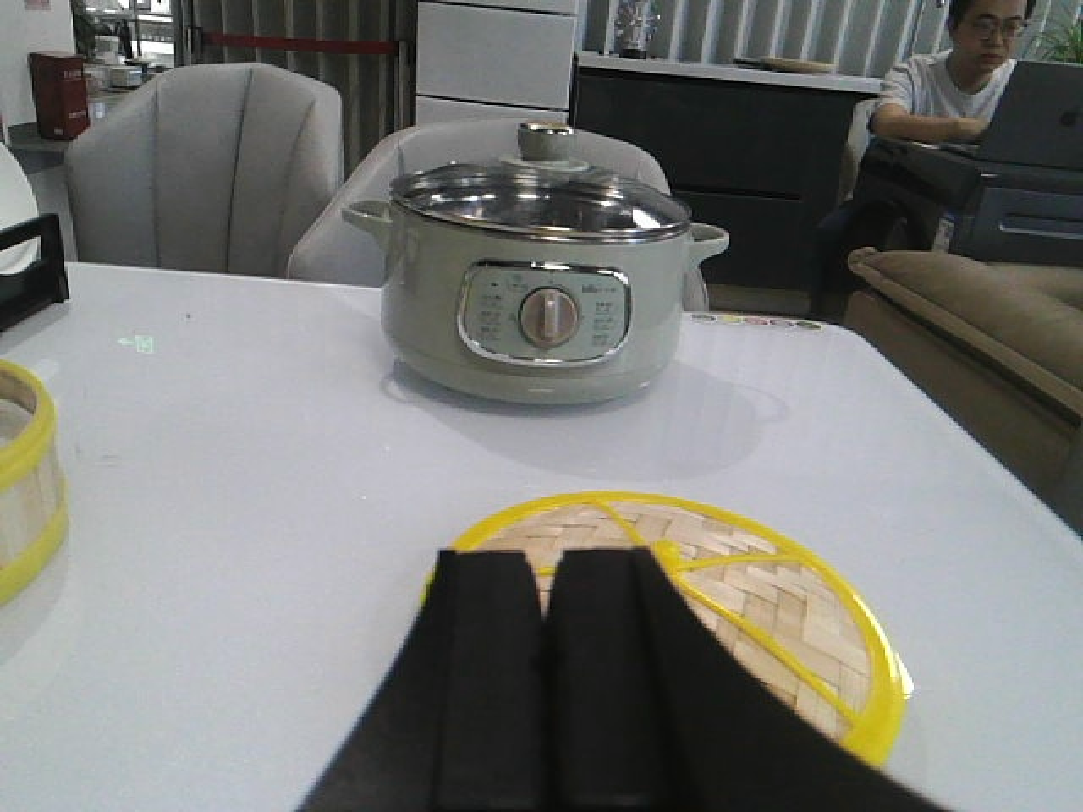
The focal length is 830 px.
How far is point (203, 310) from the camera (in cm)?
77.5
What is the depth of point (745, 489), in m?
0.551
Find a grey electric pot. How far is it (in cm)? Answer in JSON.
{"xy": [535, 283], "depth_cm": 56.3}
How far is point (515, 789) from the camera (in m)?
0.076
